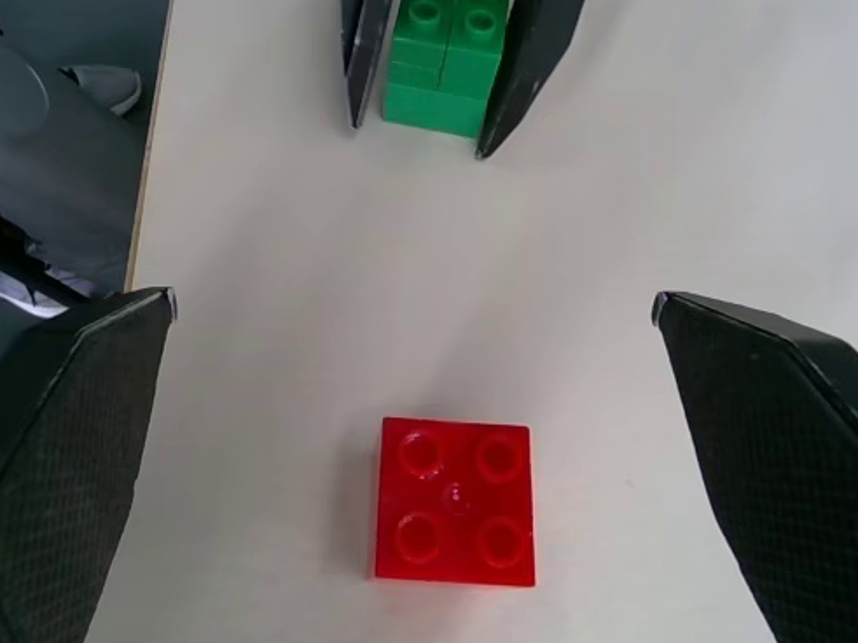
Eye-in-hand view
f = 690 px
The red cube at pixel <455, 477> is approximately 3.2 centimetres in width.
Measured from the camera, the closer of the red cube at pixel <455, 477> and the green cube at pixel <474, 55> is the red cube.
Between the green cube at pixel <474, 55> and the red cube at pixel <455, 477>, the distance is 11.3 centimetres.
